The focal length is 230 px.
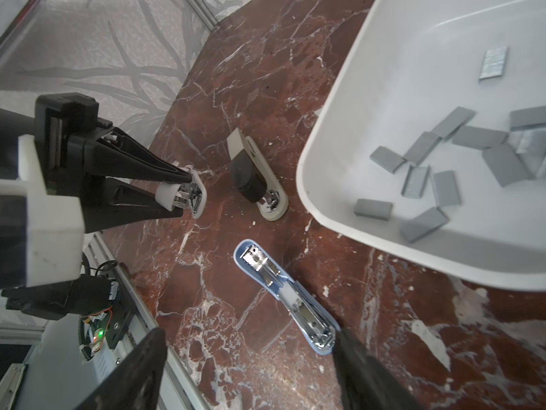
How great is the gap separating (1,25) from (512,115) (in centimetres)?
76.8

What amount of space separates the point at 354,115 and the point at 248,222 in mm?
161

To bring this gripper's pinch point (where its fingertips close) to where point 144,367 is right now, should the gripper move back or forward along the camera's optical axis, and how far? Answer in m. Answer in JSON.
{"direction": "back", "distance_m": 0.023}

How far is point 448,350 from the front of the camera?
156 millimetres

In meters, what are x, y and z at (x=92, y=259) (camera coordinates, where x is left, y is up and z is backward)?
(0.481, -0.136, -0.560)

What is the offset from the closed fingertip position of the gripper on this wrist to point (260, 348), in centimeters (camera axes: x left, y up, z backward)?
(0.1, -7.7, -12.7)

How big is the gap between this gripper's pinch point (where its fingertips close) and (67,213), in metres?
0.098

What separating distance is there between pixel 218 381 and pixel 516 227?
26.7 cm

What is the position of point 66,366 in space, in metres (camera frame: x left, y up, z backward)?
(0.414, -0.301, -0.412)

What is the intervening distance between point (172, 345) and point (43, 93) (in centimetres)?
65.0

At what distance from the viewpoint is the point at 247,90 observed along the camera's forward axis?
43.5 cm

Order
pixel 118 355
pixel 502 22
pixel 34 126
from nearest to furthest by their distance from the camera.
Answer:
pixel 34 126
pixel 502 22
pixel 118 355

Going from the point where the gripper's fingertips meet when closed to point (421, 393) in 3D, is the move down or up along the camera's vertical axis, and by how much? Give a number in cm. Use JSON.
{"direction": "down", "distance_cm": 5.8}

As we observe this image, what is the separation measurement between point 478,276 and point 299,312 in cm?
12.5

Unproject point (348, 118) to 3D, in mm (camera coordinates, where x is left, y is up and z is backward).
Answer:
(-67, 75, -222)

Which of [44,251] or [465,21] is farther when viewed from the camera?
[465,21]

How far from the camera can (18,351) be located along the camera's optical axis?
53.7 cm

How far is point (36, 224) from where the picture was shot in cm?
8.6

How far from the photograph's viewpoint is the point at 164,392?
0.851ft

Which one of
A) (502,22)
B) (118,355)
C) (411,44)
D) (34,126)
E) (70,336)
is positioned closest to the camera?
(34,126)

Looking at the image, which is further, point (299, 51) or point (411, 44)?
point (299, 51)

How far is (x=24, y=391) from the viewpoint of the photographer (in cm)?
48.2

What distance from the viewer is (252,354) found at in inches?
8.74

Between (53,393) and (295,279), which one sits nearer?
(295,279)

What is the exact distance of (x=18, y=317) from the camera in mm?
528

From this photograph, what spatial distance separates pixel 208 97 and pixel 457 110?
0.472 metres

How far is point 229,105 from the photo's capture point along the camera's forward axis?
45.4 cm
